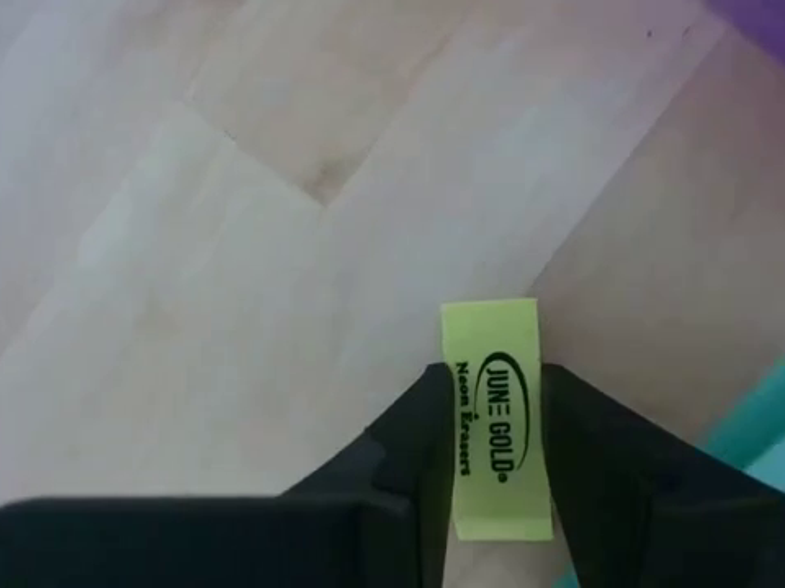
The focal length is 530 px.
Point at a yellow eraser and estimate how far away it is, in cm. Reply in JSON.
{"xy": [491, 345], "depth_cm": 10.6}
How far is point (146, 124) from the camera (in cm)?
12.6
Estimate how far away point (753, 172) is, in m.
0.106
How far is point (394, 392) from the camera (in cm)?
11.6
